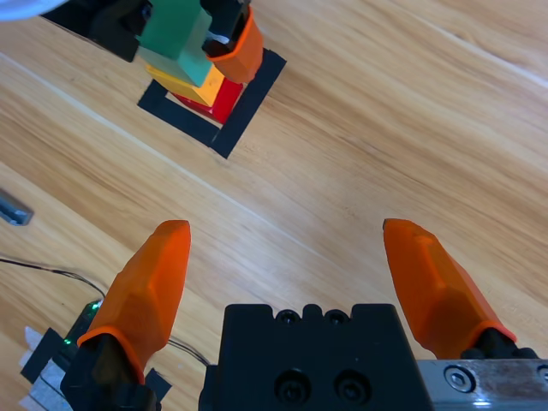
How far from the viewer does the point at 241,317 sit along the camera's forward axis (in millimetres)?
81

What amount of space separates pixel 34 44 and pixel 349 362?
408 mm

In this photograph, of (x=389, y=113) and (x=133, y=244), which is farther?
(x=133, y=244)

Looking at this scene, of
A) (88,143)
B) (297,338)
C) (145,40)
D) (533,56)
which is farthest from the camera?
(88,143)

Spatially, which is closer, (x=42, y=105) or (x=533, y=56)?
(x=533, y=56)

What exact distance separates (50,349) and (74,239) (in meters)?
0.110

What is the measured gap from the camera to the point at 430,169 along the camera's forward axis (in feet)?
0.925

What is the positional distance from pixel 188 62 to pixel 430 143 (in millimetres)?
204

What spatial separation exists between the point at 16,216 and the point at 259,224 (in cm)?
23.0

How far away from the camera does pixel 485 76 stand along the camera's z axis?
277 millimetres

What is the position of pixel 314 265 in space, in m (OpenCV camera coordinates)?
(0.036, 0.046, 0.293)

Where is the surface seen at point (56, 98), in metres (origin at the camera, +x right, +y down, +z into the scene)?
(-0.211, -0.110, 0.322)

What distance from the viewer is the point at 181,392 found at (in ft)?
1.002

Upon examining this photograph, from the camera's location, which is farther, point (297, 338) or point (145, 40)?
point (145, 40)

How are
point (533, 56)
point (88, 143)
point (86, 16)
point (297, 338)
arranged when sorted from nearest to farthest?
point (297, 338), point (86, 16), point (533, 56), point (88, 143)

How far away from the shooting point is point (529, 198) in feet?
0.894

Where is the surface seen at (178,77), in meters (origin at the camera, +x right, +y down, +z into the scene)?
(-0.062, -0.087, 0.216)

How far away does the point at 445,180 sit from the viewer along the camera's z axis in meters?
0.280

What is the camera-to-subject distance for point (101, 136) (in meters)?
0.316

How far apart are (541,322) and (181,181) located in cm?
32.7

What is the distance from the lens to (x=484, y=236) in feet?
0.907

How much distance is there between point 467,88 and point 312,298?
221 millimetres

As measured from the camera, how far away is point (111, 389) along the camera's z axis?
78 mm
